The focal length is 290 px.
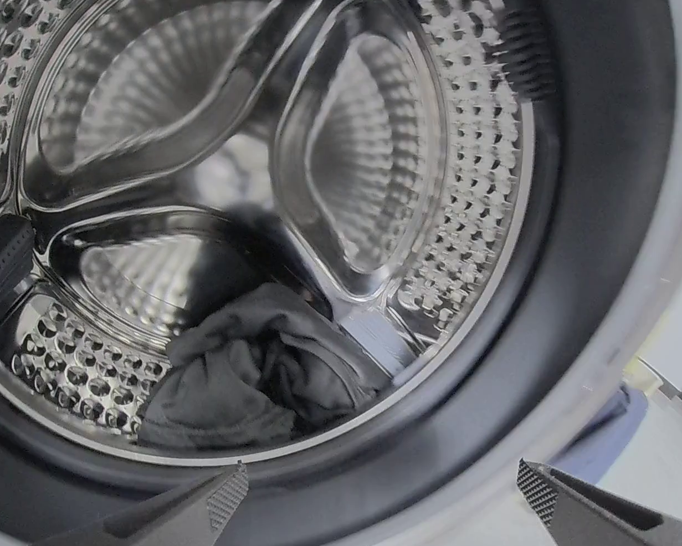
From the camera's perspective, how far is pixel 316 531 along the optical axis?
12.5 centimetres

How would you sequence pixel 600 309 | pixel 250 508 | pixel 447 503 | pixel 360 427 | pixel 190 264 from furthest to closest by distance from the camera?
pixel 190 264 → pixel 360 427 → pixel 250 508 → pixel 447 503 → pixel 600 309

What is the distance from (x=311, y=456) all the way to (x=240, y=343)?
0.316ft

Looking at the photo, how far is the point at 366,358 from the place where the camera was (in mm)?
207

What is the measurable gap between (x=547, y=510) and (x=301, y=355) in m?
0.18

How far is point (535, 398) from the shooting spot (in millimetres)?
116

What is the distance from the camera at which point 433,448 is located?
14.6 cm

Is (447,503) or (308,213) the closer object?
(447,503)

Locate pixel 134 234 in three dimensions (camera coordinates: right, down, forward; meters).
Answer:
(-0.230, -0.049, 0.289)

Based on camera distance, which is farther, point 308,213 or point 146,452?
point 308,213

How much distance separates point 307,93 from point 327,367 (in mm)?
258

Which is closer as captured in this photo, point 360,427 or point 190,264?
point 360,427

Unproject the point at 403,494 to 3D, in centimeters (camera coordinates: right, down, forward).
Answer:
(3.4, 12.7, 13.2)

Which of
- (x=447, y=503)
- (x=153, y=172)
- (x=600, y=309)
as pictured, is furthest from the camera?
(x=153, y=172)

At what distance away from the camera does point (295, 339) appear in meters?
0.20

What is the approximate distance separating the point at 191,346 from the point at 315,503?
0.15 m

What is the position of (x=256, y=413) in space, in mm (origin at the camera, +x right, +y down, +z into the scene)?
(-67, 105, 202)

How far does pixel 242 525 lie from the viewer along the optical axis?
0.13m

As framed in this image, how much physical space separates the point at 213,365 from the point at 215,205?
17.8 centimetres

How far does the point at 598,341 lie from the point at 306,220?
295mm

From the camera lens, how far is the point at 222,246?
1.067 feet

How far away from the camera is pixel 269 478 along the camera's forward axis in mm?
159

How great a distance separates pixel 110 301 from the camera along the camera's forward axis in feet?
0.97
